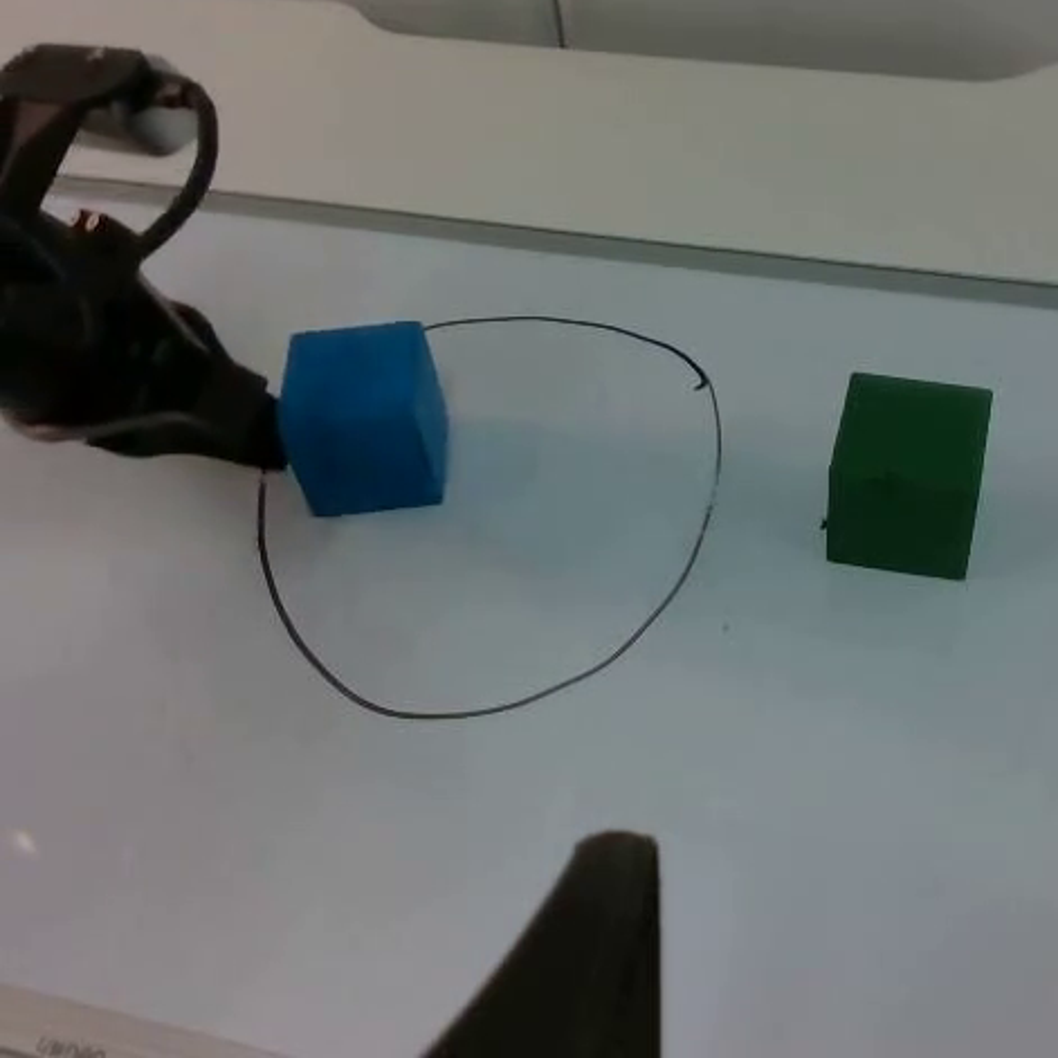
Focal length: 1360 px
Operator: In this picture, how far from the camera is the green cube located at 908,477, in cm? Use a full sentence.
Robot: Relative to the camera, the green cube located at 908,477 sits at a depth of 44.5 cm.
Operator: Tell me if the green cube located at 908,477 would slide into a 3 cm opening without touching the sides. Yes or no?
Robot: No.
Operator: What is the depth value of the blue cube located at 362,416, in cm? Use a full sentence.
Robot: The camera is separated from the blue cube located at 362,416 by 47.6 cm.
